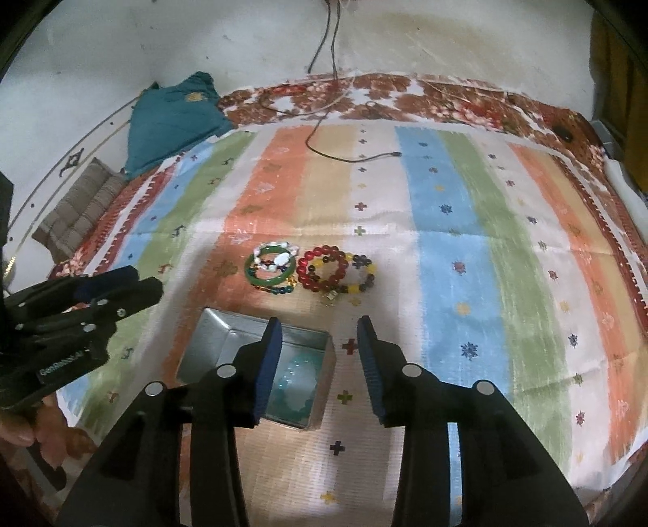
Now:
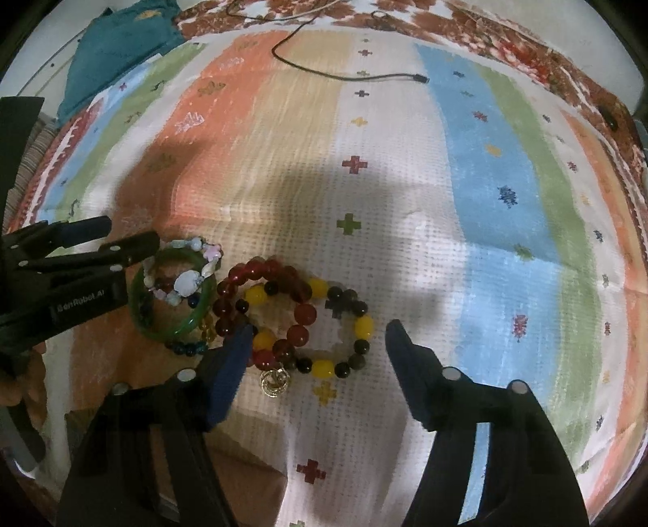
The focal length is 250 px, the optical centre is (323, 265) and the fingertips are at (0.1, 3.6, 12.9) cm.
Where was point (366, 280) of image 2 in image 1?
[370, 251]
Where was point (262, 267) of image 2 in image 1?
[321, 250]
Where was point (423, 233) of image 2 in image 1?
[395, 230]
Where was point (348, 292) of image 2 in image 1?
[362, 256]
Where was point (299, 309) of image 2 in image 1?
[339, 267]
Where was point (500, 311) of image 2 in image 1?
[442, 260]
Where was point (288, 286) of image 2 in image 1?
[334, 257]
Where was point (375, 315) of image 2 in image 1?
[375, 265]
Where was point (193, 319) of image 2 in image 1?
[283, 277]
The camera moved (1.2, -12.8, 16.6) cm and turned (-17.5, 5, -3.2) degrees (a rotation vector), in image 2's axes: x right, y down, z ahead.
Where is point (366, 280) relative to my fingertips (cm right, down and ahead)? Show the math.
In image 1: (370, 251)
Lens distortion: small
Corrected for the turn = (370, 251) rotated by (17.5, -5, 3.2) degrees = (353, 174)
Parallax in y = 174 − 280 = -106 px
Pixels from centre = 174 − 265 = -91 px
Depth = (focal length × move down − pixels from centre × move ahead) ÷ parallax = (250 × (-12.8) − (-91) × 16.6) ÷ (-106) = (-3200 − (-1510.6)) ÷ (-106) = -1689.4 ÷ (-106) = 15.9 cm
Right of the camera = (x − centre x) × depth ÷ focal length = (366 − 323) × 15.9 ÷ 250 = 2.7 cm
Down from the camera = (y − centre y) × depth ÷ focal length = (280 − 265) × 15.9 ÷ 250 = 1.0 cm
From the fingertips = (right, down, depth) − fingertips = (2.7, 1.0, 15.9) − (0.1, 3.6, 12.9) = (2.6, -2.6, 3.0) cm
Between the fingers? no
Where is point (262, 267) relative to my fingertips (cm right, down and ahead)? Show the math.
In image 1: (321, 250)
Lens distortion: small
Corrected for the turn = (321, 250) rotated by (17.5, -5, 3.2) degrees = (301, 168)
Parallax in y = 168 − 267 = -99 px
Pixels from centre = 168 − 265 = -97 px
Depth = (focal length × move down − pixels from centre × move ahead) ÷ parallax = (250 × (-12.8) − (-97) × 16.6) ÷ (-99) = (-3200 − (-1610.2)) ÷ (-99) = -1589.8 ÷ (-99) = 16.1 cm
Right of the camera = (x − centre x) × depth ÷ focal length = (262 − 323) × 16.1 ÷ 250 = -3.9 cm
Down from the camera = (y − centre y) × depth ÷ focal length = (267 − 265) × 16.1 ÷ 250 = 0.1 cm
From the fingertips = (right, down, depth) − fingertips = (-3.9, 0.1, 16.1) − (0.1, 3.6, 12.9) = (-4.0, -3.5, 3.2) cm
Between the fingers? no
